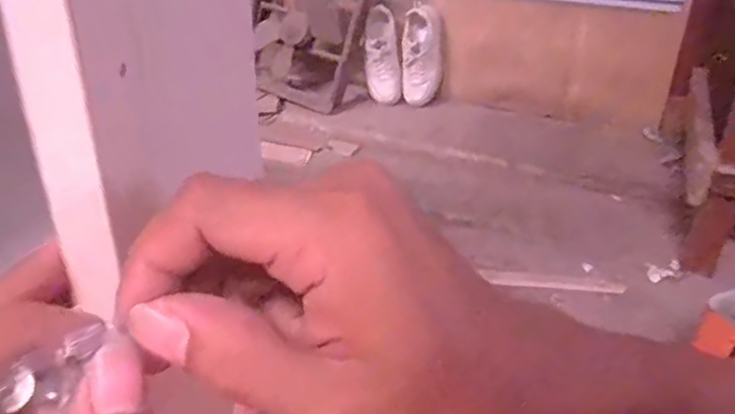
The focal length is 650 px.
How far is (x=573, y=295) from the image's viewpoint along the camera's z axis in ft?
4.08

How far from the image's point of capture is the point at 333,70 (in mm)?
1879

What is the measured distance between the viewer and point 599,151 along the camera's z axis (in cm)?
174.5

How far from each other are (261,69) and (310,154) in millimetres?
327

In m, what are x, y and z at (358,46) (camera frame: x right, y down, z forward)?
(-0.025, -0.463, 1.869)

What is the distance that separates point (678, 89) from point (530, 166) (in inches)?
18.39

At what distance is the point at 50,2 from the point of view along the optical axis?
0.16 m

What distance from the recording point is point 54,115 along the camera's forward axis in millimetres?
181

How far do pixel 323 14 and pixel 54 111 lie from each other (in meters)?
1.72

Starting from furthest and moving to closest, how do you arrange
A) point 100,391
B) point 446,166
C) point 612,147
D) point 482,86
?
point 482,86, point 612,147, point 446,166, point 100,391

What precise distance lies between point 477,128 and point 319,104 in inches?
18.60

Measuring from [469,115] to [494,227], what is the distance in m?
0.37

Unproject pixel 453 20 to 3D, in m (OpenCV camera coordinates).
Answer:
(0.244, -0.530, 1.850)

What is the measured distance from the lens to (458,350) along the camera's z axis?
7.27 inches

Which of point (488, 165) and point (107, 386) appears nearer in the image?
point (107, 386)

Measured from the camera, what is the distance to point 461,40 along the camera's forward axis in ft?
6.14

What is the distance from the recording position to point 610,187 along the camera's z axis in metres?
1.54

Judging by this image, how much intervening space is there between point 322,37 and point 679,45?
3.100 feet

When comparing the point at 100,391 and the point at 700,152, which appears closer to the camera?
the point at 100,391

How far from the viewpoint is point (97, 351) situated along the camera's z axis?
17.4 cm

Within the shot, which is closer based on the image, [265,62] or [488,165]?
[488,165]

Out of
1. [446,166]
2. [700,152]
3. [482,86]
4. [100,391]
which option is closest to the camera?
[100,391]

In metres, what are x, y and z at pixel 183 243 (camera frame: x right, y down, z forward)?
(-0.049, 0.010, 0.172)
